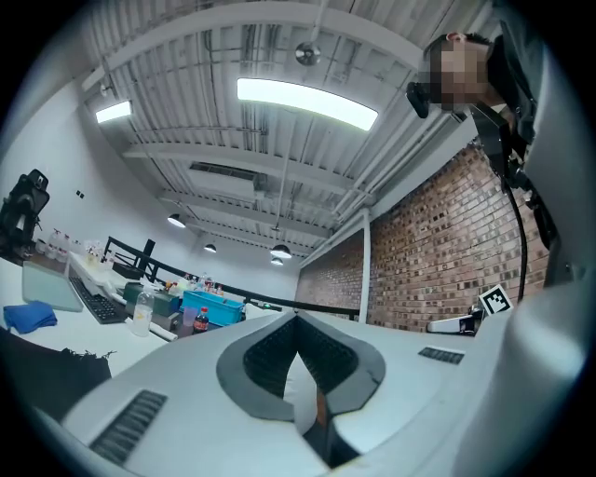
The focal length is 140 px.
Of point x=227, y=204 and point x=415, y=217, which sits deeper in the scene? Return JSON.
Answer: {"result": "point x=227, y=204"}
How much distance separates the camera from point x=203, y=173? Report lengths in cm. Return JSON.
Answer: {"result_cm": 227}
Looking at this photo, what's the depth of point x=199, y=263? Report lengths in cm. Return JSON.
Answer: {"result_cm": 467}
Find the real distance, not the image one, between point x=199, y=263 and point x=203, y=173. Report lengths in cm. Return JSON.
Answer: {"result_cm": 381}
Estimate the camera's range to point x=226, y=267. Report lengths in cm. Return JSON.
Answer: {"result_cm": 488}
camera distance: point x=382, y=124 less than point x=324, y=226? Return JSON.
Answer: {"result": true}
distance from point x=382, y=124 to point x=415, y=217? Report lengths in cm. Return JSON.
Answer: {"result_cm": 122}
